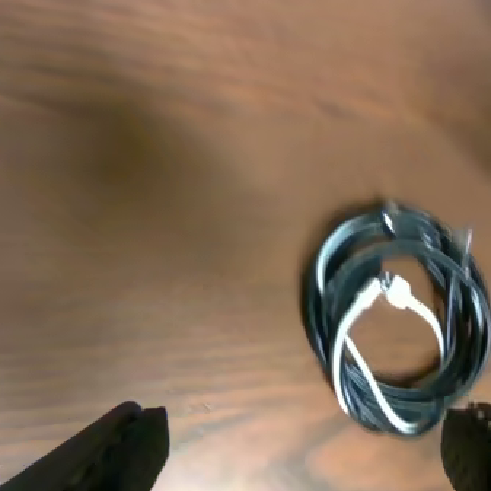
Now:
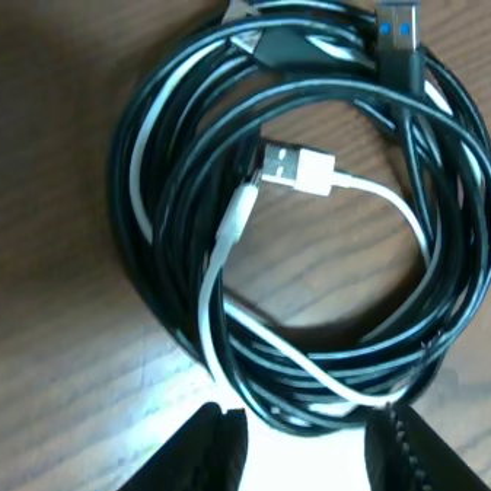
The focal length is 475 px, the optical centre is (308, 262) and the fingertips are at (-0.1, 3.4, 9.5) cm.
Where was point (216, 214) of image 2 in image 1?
[354, 293]
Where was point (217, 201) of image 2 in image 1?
[356, 287]
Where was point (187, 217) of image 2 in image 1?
[341, 288]
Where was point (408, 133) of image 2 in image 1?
[451, 285]
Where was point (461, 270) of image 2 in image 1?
[461, 368]
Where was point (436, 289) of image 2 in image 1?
[446, 374]
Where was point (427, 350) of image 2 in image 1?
[437, 403]
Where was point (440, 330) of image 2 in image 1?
[444, 395]
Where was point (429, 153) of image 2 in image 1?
[457, 302]
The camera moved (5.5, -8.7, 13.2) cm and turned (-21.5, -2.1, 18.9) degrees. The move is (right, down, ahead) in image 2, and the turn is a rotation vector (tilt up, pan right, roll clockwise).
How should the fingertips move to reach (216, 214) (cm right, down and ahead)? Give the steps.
Same point in image 1: (354, 293)
Lens distortion: small
Corrected for the turn = (354, 293) rotated by (21.5, 2.1, -18.9) degrees = (352, 92)
Parallax in x = 352 - 216 = 136 px
Pixels from centre = 352 - 308 = 44 px
Depth = (focal length × move right - pixels from centre × move ahead) / parallax = (475 × 5.5 - 44 × 13.2) / 136 = (2612.5 - 580.8) / 136 = 2031.7 / 136 = 14.9 cm
Right of the camera = (x - centre x) × depth / focal length = (216 - 308) × 14.9 / 475 = -2.9 cm
Down from the camera = (y - centre y) × depth / focal length = (214 - 262) × 14.9 / 475 = -1.5 cm
Offset = (right, down, depth) - fingertips = (-2.9, -1.5, 14.9) - (-0.1, 3.4, 9.5) = (-2.8, -4.9, 5.4) cm
Would the fingertips close on that exact spot? no
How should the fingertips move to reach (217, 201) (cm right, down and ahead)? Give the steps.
Same point in image 1: (356, 287)
Lens distortion: small
Corrected for the turn = (356, 287) rotated by (21.5, 2.1, -18.9) degrees = (352, 85)
Parallax in x = 352 - 217 = 135 px
Pixels from centre = 352 - 308 = 44 px
Depth = (focal length × move right - pixels from centre × move ahead) / parallax = (475 × 5.5 - 44 × 13.2) / 135 = (2612.5 - 580.8) / 135 = 2031.7 / 135 = 15.0 cm
Right of the camera = (x - centre x) × depth / focal length = (217 - 308) × 15.0 / 475 = -2.9 cm
Down from the camera = (y - centre y) × depth / focal length = (201 - 262) × 15.0 / 475 = -1.9 cm
Offset = (right, down, depth) - fingertips = (-2.9, -1.9, 15.0) - (-0.1, 3.4, 9.5) = (-2.8, -5.3, 5.5) cm
Would the fingertips close on that exact spot? no
